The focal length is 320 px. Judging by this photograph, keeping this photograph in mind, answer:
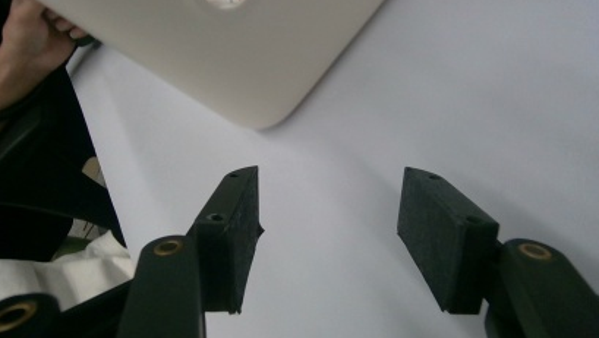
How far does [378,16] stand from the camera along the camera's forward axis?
210 millimetres

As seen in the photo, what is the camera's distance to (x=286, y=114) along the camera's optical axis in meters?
0.214

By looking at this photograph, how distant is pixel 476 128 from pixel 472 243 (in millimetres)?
107

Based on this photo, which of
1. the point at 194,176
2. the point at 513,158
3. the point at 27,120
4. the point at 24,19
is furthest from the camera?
the point at 27,120

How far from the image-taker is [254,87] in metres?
0.184

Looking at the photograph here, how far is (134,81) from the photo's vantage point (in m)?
0.361

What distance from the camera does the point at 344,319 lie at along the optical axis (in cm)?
16.2

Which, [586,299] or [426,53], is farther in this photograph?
[426,53]

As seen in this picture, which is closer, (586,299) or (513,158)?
(586,299)

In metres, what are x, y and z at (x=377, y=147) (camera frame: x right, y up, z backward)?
(0.044, 0.013, -0.182)

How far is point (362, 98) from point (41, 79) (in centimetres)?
45.5

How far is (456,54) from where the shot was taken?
17.5 cm

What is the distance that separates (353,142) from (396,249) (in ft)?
0.217

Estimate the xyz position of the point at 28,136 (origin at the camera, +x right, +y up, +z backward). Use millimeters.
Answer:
(-337, 40, -392)

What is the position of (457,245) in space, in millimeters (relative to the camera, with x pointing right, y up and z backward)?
(36, -17, -72)

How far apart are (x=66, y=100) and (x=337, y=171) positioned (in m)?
0.462

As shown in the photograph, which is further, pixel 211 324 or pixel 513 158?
pixel 211 324

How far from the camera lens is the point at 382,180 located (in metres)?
0.173

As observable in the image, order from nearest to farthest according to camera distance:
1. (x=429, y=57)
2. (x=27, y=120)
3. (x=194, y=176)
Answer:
(x=429, y=57), (x=194, y=176), (x=27, y=120)

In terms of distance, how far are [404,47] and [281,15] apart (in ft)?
0.262

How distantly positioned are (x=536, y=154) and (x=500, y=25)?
0.244 ft

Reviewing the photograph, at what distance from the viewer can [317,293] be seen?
0.174 meters

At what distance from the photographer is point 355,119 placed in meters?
0.196
